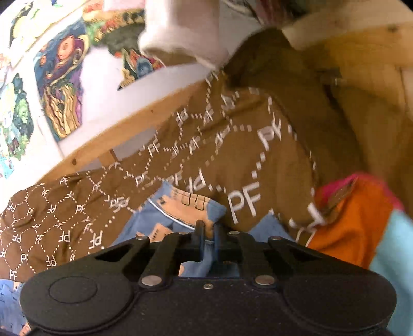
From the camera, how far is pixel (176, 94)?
Somewhere near 429 mm.
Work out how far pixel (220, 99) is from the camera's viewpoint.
Maybe 264 mm.
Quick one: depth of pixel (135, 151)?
Approximately 482 mm.
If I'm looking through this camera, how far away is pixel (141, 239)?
86 mm.
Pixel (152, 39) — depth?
Estimated at 169 mm.
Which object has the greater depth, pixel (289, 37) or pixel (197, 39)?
The farther one is pixel (289, 37).
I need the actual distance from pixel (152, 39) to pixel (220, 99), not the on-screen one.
My estimate is 130 mm.
